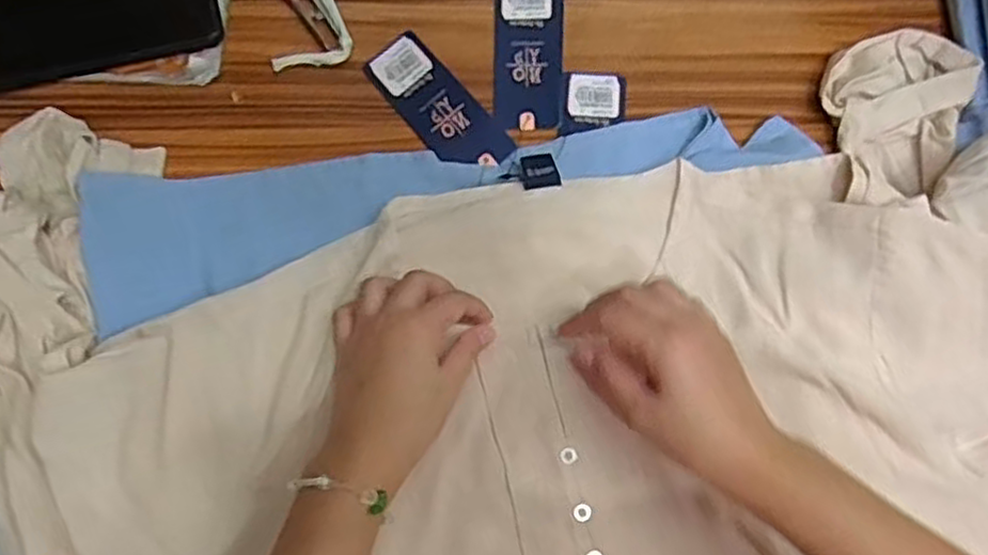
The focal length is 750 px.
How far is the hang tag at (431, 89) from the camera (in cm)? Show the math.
Edges: (389, 43), (500, 163)
Physical size ≈ 11.3 cm
Apparent size = √((500 - 389)² + (163 - 43)²) = 163 px
Distance = focal length · physical size / apparent size = 750 · 11.3 / 163 = 52.0 cm
